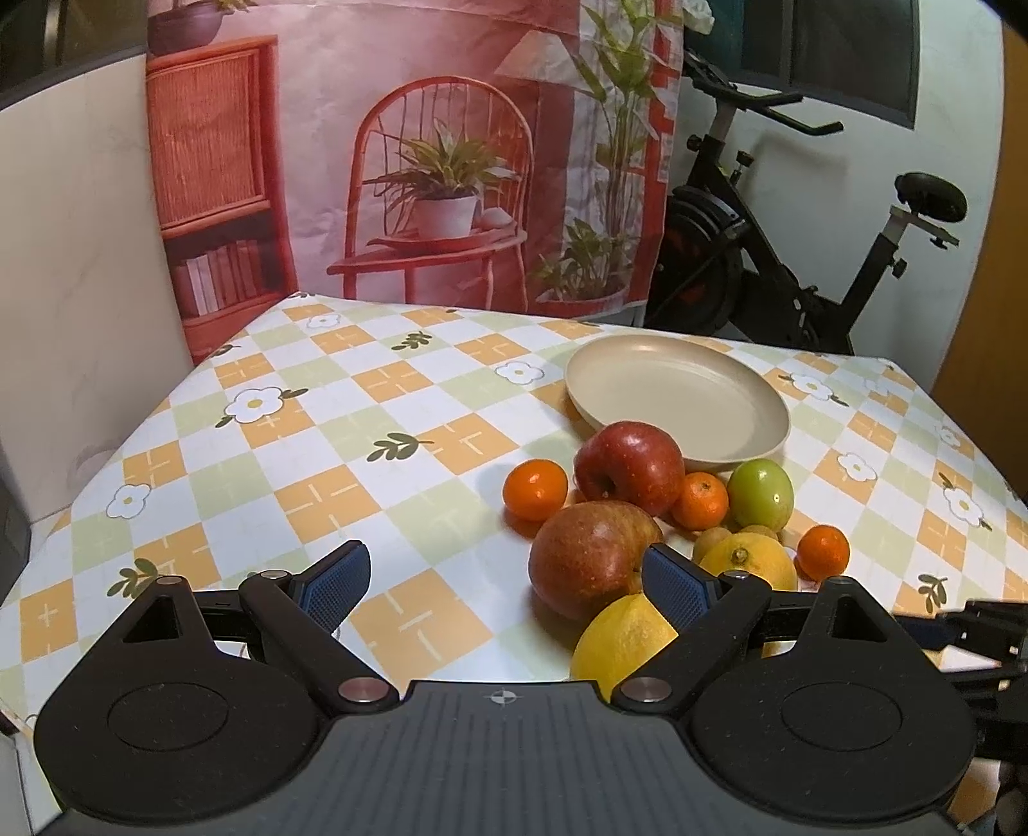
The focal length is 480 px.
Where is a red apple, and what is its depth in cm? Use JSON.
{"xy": [633, 462], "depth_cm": 26.2}
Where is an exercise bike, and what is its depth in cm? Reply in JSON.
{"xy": [705, 289], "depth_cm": 132.9}
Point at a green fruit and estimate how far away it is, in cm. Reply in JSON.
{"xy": [758, 486], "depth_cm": 26.7}
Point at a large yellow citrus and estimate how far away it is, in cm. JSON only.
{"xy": [629, 631], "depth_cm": 16.9}
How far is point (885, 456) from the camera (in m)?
0.356
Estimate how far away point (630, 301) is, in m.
1.365
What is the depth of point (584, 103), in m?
0.908
